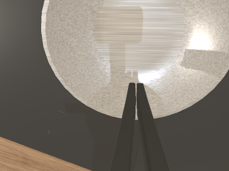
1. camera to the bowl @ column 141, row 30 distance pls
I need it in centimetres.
I'd estimate 17 cm.
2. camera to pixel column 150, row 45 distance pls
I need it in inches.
It's 7 in away.
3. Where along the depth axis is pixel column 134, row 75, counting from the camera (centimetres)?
I'd estimate 19 cm.
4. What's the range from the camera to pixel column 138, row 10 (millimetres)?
Estimated at 156 mm.
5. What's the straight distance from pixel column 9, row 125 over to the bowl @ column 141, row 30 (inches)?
roughly 8 in
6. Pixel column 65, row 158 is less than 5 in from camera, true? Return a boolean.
false
